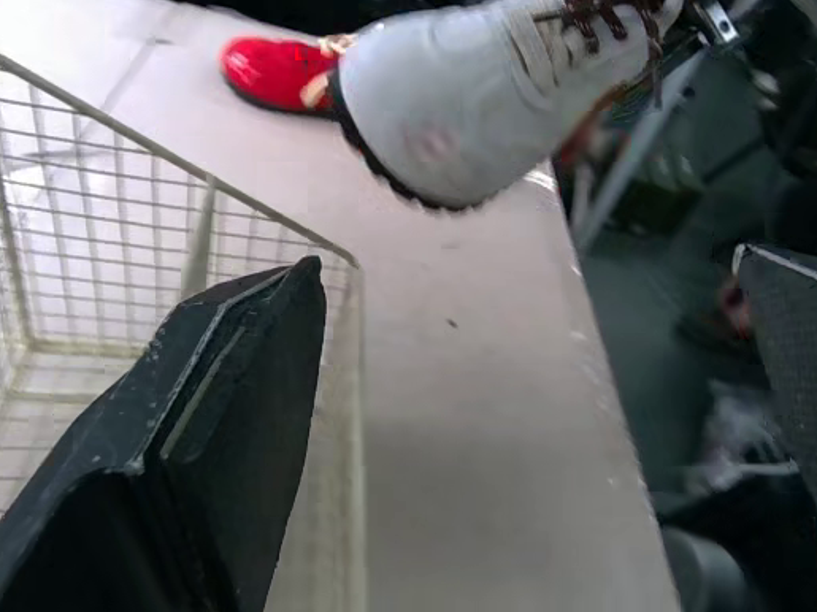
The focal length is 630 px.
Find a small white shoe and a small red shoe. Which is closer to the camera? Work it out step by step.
Small white shoe: at (454, 99), depth ≈ 22.4 cm
Small red shoe: at (278, 75), depth ≈ 53.0 cm
Depths: 22.4 < 53.0
Closer to the camera: small white shoe
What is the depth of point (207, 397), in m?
0.063
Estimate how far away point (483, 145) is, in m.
0.232
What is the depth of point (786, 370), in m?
0.087
